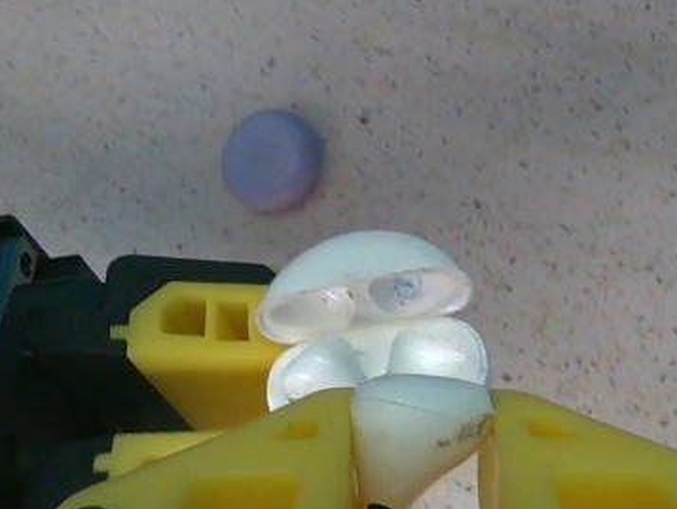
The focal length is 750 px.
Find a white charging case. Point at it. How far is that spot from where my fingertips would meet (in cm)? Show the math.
Where the fingertips would meet: at (423, 431), depth ≈ 9.3 cm
White charging case: at (361, 304), depth ≈ 16.0 cm
Ahead = object depth − fingertip depth = 16.0 − 9.3 = 6.7 cm
Right of the fingertips ≈ -1.2 cm
Down from the fingertips ≈ -0.3 cm
Distance = √(ahead² + right² + down²) = √(6.7² + (-1.2)² + (-0.3)²) = 6.8 cm
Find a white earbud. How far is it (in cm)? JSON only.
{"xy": [416, 424], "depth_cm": 8.0}
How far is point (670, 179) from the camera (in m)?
0.304
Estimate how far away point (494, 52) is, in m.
0.345
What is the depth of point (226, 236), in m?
0.369
